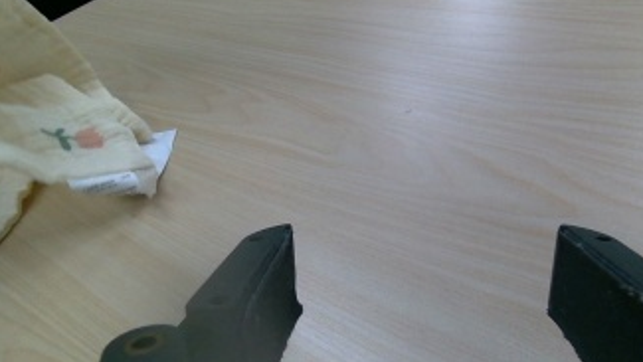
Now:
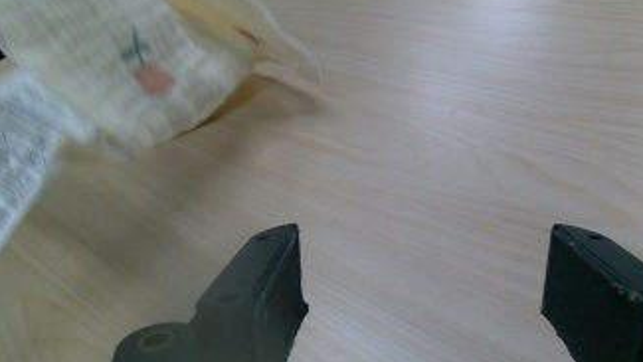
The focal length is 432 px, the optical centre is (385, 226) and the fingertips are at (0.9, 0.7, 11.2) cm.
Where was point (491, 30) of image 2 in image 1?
[444, 31]
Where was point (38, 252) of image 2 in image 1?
out of view
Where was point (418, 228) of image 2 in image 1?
[373, 226]
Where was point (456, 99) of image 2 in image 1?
[409, 99]
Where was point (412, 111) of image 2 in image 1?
[365, 111]
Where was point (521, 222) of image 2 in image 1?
[476, 218]
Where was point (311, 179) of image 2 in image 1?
[266, 181]
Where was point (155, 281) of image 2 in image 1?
[111, 289]
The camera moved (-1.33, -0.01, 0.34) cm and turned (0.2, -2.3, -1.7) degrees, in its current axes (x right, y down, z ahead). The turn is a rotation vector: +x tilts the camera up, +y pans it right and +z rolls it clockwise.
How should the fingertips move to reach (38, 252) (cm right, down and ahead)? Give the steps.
In image 1: out of view, so can't triangulate
Depth by eye ≈ 23.2 cm
Right of the camera ≈ -18.8 cm
Down from the camera ≈ 1.4 cm
From the fingertips = (right, down, depth) − fingertips = (-18.8, 1.4, 23.2) − (0.9, 0.7, 11.2) = (-19.7, 0.7, 12.0) cm
Would the fingertips close on that exact spot? no
